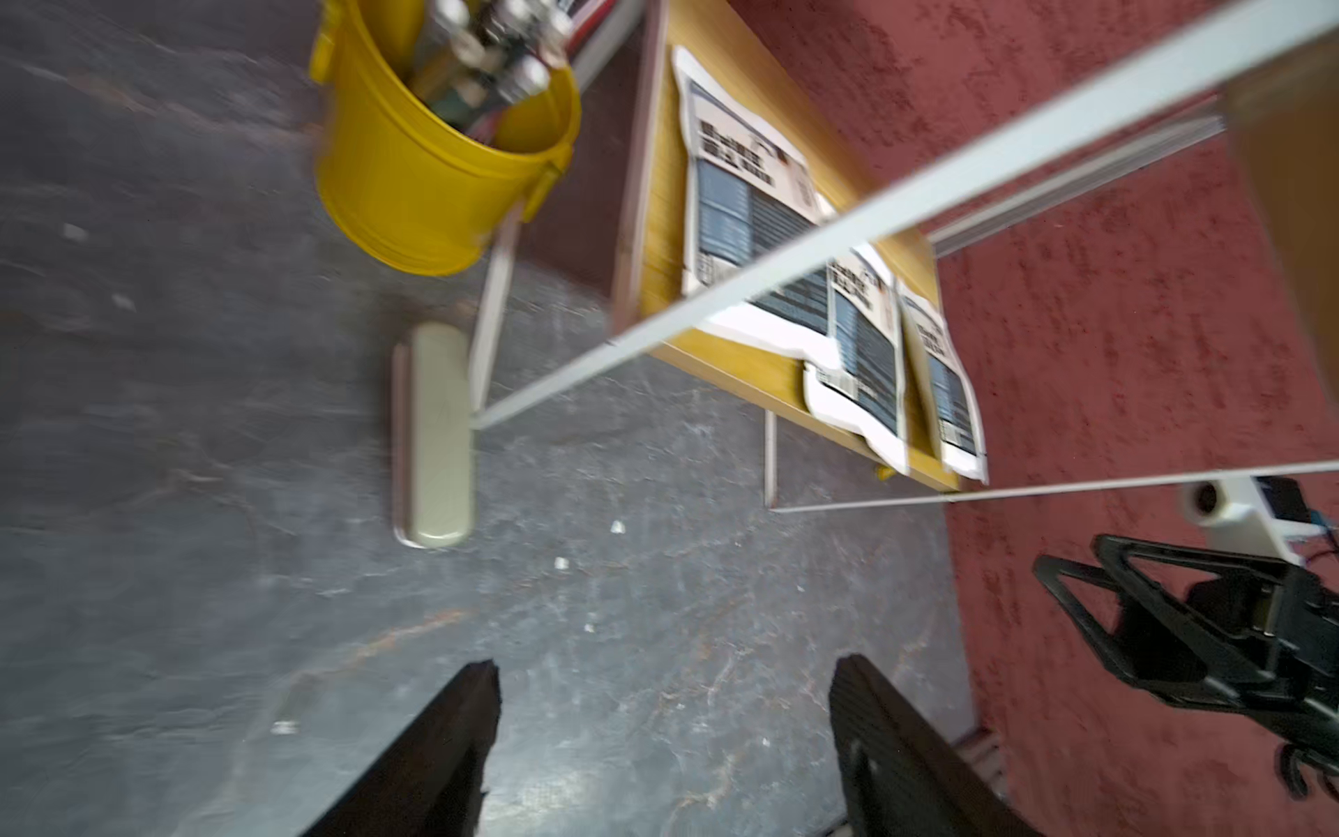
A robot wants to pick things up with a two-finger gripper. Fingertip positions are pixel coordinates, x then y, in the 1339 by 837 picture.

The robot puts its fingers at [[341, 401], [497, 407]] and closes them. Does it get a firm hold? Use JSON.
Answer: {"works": true}

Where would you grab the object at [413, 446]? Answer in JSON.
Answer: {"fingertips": [[371, 442], [477, 442]]}

